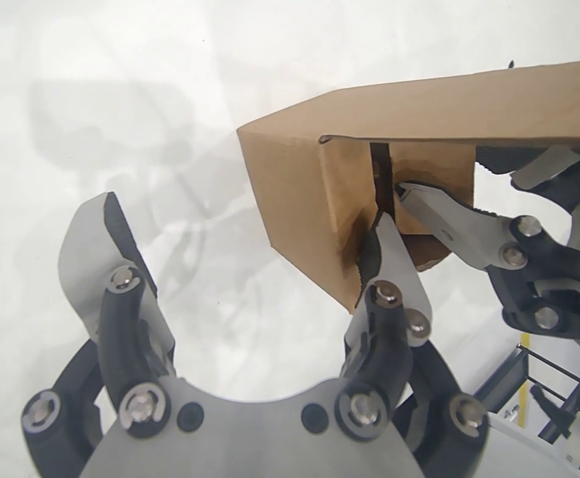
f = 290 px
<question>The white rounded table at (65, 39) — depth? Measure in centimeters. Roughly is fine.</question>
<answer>10</answer>
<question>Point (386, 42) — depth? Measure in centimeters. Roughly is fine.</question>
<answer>18</answer>
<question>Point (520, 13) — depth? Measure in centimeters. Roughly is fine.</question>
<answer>24</answer>
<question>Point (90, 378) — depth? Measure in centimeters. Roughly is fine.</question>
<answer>7</answer>
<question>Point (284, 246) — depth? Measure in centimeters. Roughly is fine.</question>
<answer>17</answer>
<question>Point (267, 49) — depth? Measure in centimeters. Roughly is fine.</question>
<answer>15</answer>
